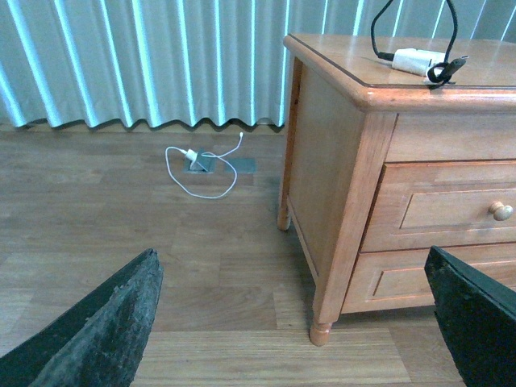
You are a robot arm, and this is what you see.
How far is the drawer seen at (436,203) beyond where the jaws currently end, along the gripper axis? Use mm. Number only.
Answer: 305
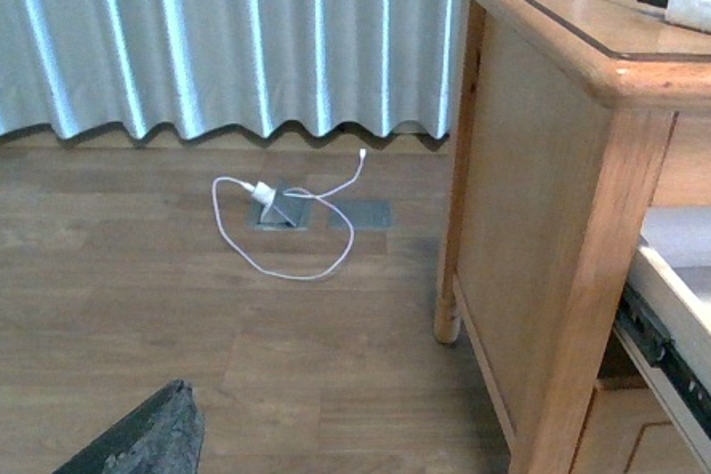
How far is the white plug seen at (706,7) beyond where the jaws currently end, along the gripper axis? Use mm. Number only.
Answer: 330
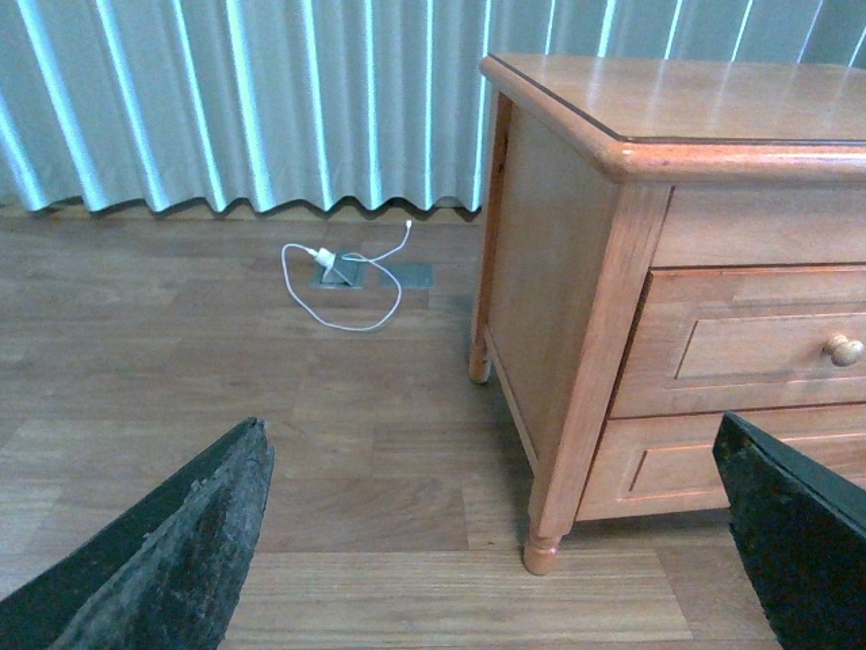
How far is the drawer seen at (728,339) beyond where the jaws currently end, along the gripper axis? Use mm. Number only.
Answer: 307
